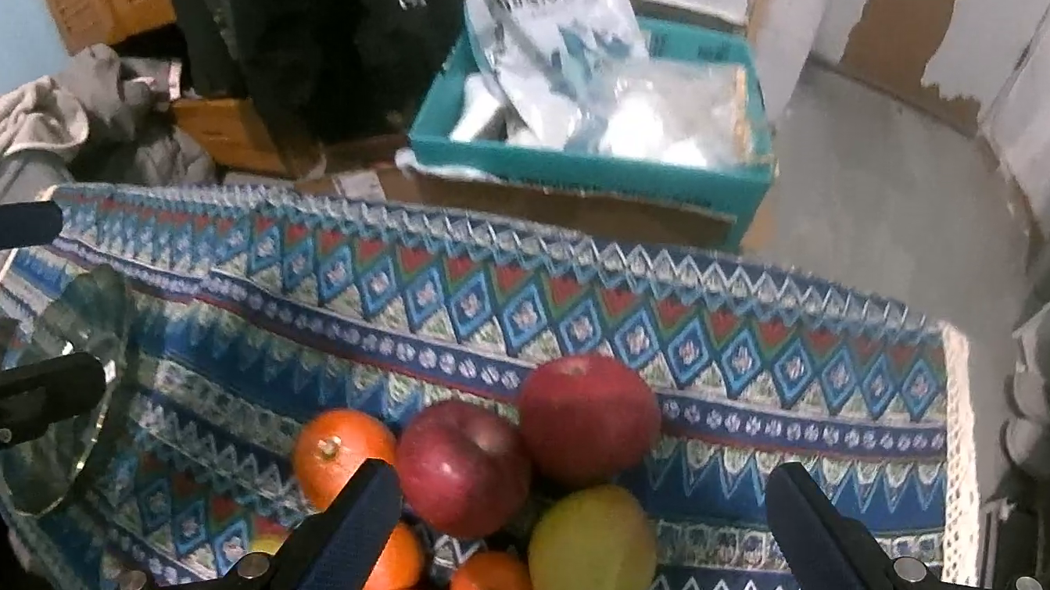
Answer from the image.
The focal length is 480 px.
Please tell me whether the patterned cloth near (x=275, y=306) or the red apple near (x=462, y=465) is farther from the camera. patterned cloth
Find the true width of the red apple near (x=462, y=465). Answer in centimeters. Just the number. 6.8
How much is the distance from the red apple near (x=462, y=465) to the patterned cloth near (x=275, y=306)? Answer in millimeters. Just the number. 203
